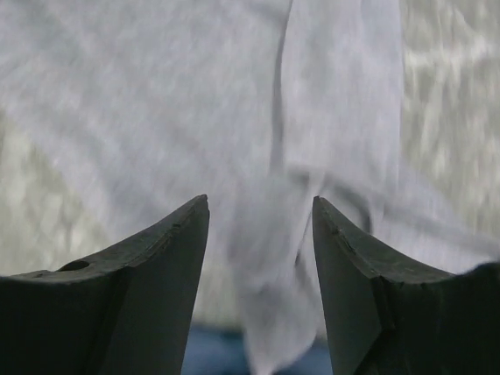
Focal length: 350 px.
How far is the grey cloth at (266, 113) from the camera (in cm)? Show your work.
True size ≈ 22.5 cm
Opposite edges: (70, 185), (401, 65)
Size in pixels = √((401 - 70)² + (185 - 65)²) = 352 px
Distance from the camera = focal length × true size / size in pixels = 350 × 22.5 / 352 = 22.4 cm
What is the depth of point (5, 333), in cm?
4.2
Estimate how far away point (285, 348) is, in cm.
26.3
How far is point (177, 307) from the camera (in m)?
0.10
